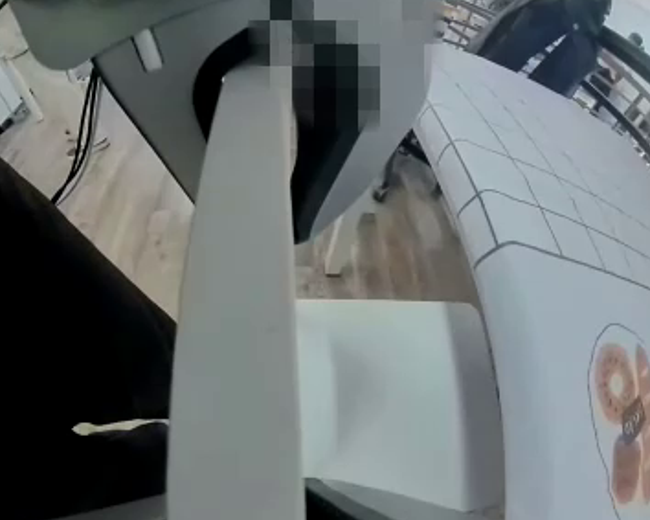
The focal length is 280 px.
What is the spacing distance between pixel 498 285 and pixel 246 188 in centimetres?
17.5

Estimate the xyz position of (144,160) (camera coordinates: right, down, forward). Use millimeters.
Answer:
(-887, -557, 1265)

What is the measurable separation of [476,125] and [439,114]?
4.4cm

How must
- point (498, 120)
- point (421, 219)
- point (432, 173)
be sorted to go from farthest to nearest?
1. point (432, 173)
2. point (421, 219)
3. point (498, 120)

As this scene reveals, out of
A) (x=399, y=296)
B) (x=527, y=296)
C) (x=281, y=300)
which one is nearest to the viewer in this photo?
(x=281, y=300)

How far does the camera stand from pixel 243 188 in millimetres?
77

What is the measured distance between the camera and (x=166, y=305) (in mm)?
853

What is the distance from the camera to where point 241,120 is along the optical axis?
9.0 centimetres

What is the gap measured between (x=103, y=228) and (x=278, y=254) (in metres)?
1.323

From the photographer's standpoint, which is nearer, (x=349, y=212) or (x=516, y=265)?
(x=516, y=265)

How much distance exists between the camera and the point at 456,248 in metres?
1.210

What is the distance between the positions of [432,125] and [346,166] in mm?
230

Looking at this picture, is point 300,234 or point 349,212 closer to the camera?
point 300,234

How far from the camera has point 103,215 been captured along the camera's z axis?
3.413 ft

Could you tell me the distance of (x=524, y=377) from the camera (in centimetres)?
14.5

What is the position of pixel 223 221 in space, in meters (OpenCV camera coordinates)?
(-0.026, -0.011, 0.071)

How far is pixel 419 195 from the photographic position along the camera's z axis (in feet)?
4.469

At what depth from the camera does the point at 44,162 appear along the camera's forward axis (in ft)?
4.004

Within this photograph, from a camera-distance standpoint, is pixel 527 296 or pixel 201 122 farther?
pixel 527 296

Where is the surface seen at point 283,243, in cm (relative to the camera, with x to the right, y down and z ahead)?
(-1.0, -0.4, 7.1)

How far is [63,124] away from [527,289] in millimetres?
2529

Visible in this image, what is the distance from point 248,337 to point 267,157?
0.055 m

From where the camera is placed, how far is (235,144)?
84mm
